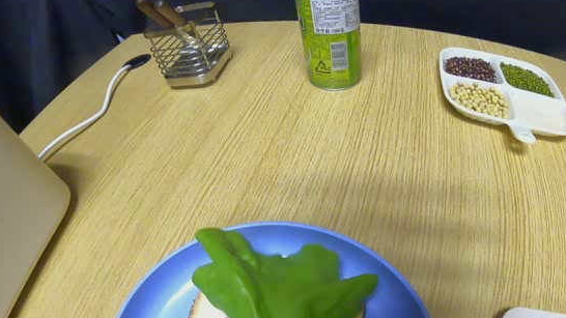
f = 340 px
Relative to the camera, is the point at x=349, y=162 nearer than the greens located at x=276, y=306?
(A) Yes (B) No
(B)
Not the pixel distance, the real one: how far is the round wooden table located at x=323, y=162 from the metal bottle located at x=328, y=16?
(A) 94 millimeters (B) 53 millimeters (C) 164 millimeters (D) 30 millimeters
(C)
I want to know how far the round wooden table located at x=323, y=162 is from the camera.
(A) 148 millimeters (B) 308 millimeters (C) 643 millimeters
(B)
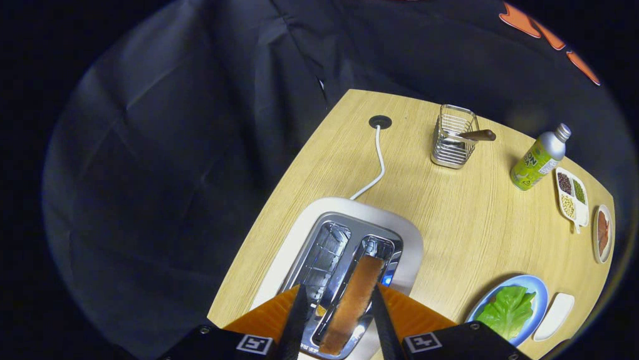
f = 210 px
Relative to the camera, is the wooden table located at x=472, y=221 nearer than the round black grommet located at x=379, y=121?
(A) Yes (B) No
(A)
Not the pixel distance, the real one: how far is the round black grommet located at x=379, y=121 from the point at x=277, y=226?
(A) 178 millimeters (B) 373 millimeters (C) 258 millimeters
(B)
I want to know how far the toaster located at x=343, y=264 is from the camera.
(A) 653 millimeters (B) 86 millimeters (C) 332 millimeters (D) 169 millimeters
(D)
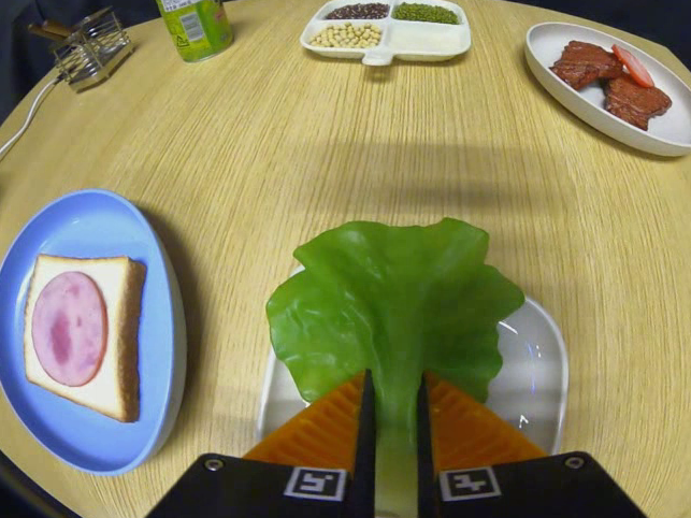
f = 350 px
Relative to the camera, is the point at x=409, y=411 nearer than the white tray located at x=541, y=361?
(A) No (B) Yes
(B)
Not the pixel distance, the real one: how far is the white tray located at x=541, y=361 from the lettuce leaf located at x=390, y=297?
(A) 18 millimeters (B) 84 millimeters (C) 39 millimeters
(B)
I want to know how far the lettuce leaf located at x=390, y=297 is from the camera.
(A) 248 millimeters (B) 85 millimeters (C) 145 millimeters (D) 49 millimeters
(C)
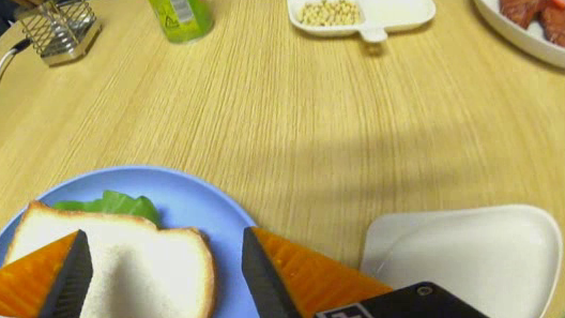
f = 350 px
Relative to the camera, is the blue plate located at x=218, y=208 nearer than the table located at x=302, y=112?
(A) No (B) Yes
(B)
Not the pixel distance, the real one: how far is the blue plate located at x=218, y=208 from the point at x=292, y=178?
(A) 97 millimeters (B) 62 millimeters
(B)
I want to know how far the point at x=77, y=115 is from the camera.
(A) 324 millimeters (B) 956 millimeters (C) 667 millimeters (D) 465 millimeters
(A)
